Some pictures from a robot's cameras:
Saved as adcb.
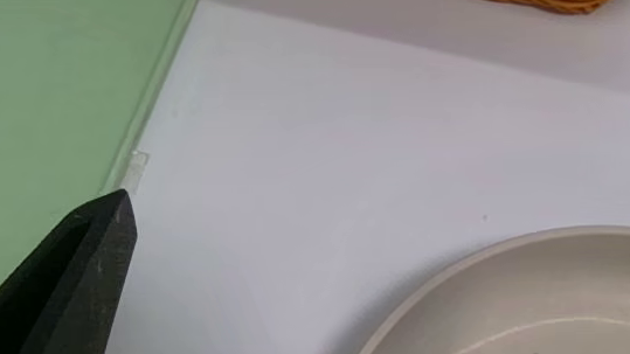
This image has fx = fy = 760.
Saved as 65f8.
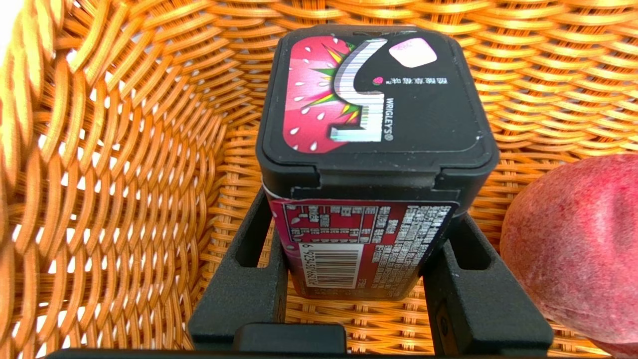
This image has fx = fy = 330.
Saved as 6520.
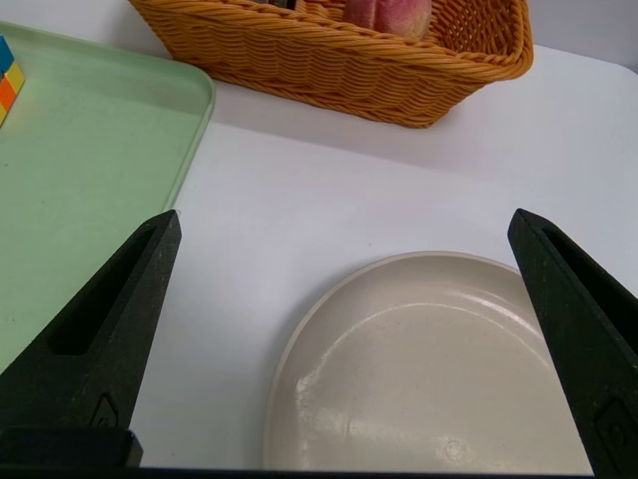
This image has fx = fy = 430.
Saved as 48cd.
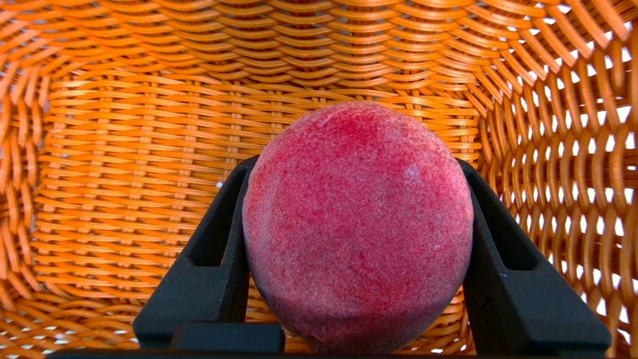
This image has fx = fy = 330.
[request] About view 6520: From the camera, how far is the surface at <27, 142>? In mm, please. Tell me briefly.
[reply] Roughly 292 mm.
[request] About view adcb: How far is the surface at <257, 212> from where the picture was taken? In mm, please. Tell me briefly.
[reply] It's 280 mm away.
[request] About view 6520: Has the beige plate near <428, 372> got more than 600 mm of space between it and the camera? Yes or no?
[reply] no
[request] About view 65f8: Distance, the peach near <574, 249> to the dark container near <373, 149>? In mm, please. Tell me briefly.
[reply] Just about 83 mm.
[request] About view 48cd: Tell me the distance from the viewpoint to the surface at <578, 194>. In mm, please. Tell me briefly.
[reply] 110 mm, roughly.
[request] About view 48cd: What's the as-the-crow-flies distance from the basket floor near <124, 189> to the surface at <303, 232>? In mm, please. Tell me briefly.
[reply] Best guess: 125 mm.
